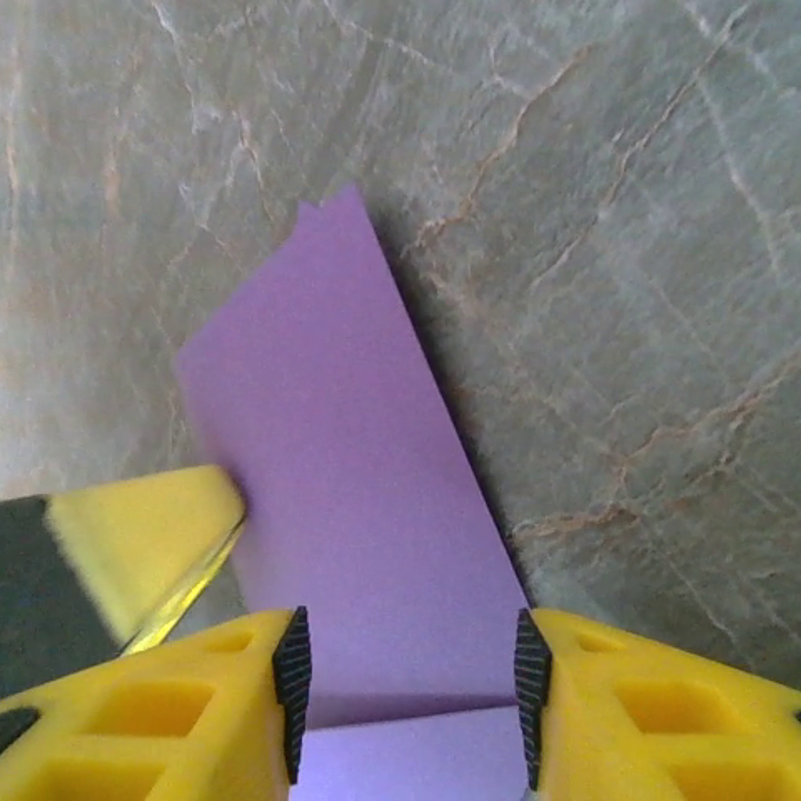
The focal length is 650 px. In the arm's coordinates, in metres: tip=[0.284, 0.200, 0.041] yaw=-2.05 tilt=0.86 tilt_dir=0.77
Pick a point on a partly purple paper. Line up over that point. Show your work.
Partly purple paper: pixel (466, 755)
Spot straight below the gripper: (527, 581)
Offset right in the picture ≈ -0.009 m
Offset up in the picture ≈ -0.039 m
Picture right, in the arm's axes = (cos(yaw), sin(yaw)) = (cos(-2.05), sin(-2.05)) = (-0.461, -0.887)
Picture up, in the arm's axes = (-sin(yaw), cos(yaw)) = (0.887, -0.461)
Move = offset right × picture right + offset up × picture up = -0.009 × (-0.461, -0.887) + (-0.039) × (0.887, -0.461) = (-0.030, 0.026) m
New position = tip + move = (0.284, 0.200) + (-0.030, 0.026) = (0.254, 0.226) m
Distance to move = √((-0.030)² + 0.026²) = 0.040 m
Lined up before the move (within 0.02 m)? 0.040 ≥ 0.02, so no
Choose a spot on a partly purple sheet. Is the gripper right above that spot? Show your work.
Partly purple sheet: pixel (311, 392)
Spot straight below the gripper: (527, 581)
Offset right in the picture ≈ -0.053 m
Offset up in the picture ≈ 0.026 m
Picture right, in the arm's axes = (cos(yaw), sin(yaw)) = (cos(-2.05), sin(-2.05)) = (-0.461, -0.887)
Picture up, in the arm's axes = (-sin(yaw), cos(yaw)) = (0.887, -0.461)
Move = offset right × picture right + offset up × picture up = -0.053 × (-0.461, -0.887) + 0.026 × (0.887, -0.461) = (0.047, 0.035) m
New position = tip + move = (0.284, 0.200) + (0.047, 0.035) = (0.331, 0.235) m
Distance to move = √(0.047² + 0.035²) = 0.059 m
Lined up (within 0.02 m)? 0.059 ≥ 0.02, so no
